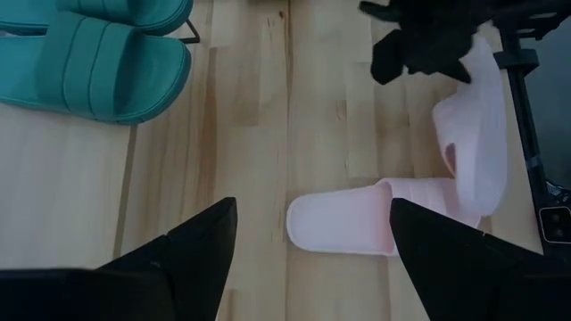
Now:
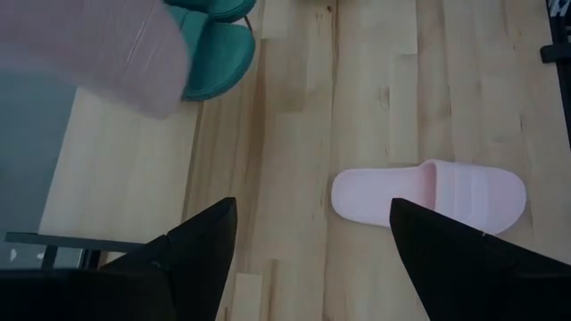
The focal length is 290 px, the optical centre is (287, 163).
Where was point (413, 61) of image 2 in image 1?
[369, 69]
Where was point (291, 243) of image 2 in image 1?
[248, 271]
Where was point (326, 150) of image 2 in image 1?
[283, 167]
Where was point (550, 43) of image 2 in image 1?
[501, 49]
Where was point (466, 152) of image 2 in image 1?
[425, 164]
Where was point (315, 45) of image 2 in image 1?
[268, 54]
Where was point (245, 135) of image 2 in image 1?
[195, 153]
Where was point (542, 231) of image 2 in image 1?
hidden
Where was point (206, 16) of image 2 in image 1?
[131, 29]
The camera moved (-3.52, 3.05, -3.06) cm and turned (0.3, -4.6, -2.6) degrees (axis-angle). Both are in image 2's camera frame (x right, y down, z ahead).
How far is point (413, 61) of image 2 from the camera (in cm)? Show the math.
Match in image 1: (369, 69)
Lens distortion: small
Without the rotation = (369, 69) rotated by (-0.3, 4.6, 2.6) degrees = (399, 73)
Parallax in x = 399 - 413 = -14 px
Pixels from centre = 399 - 287 = 112 px
Depth = (focal length * move right - pixels from centre * move ahead) / parallax = (290 * (-3.52) - 112 * (-3.06)) / (-14) = (-1020.8 - (-342.72)) / (-14) = -678.08 / (-14) = 48.4 cm
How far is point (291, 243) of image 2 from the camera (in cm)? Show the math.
Match in image 1: (248, 271)
Lens distortion: small
Without the rotation = (248, 271) rotated by (-0.3, 4.6, 2.6) degrees = (267, 270)
Parallax in y = 270 - 243 = 27 px
Pixels from centre = 270 - 163 = 107 px
Depth = (focal length * move down - pixels from centre * move ahead) / parallax = (290 * 3.05 - 107 * (-3.06)) / 27 = (884.5 - (-327.42)) / 27 = 1211.92 / 27 = 44.9 cm
